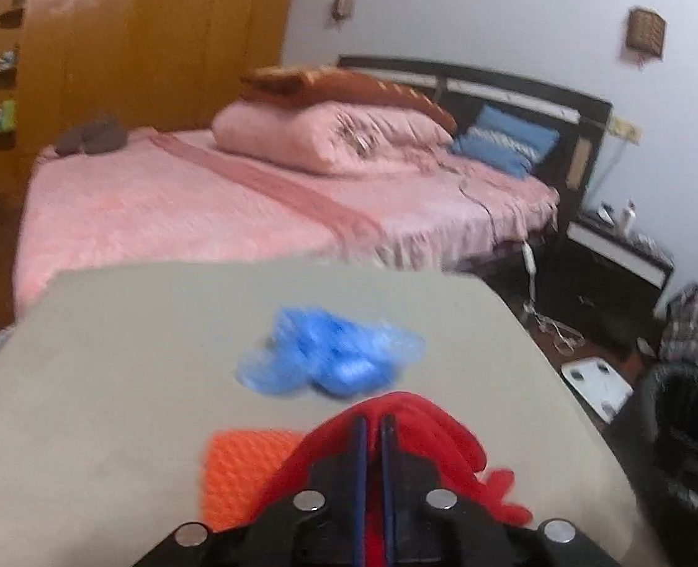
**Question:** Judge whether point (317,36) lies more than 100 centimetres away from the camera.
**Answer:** yes

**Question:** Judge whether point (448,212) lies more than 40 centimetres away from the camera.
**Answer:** yes

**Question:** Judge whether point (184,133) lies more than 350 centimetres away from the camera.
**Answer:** no

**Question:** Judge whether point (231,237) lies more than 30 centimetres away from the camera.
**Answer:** yes

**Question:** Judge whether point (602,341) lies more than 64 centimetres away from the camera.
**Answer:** yes

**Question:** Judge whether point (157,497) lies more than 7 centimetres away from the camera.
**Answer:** yes

